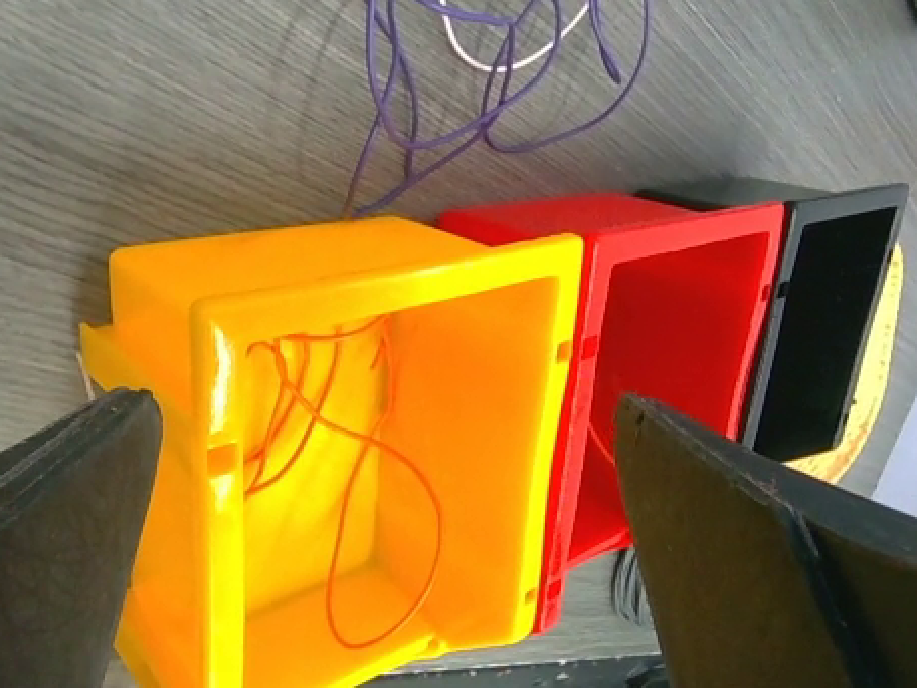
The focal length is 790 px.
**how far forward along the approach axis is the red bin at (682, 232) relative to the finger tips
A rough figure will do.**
99 mm

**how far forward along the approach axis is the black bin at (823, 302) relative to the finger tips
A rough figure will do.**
172 mm

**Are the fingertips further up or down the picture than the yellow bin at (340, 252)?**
Down

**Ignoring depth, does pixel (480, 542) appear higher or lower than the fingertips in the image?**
Lower

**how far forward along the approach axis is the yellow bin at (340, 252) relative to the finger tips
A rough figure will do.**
67 mm

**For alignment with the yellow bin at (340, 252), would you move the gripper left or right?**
Left

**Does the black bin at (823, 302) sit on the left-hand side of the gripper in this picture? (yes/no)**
No

